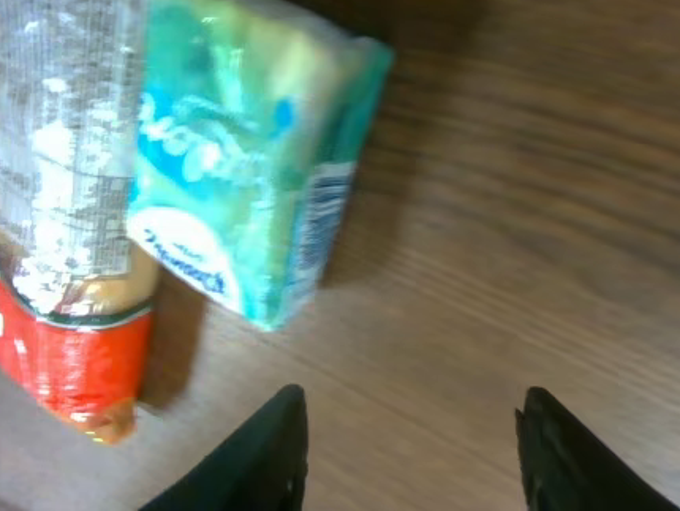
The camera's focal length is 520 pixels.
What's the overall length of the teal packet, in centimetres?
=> 7.4 cm
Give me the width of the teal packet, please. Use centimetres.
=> 5.2 cm
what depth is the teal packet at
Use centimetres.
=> 10.9 cm
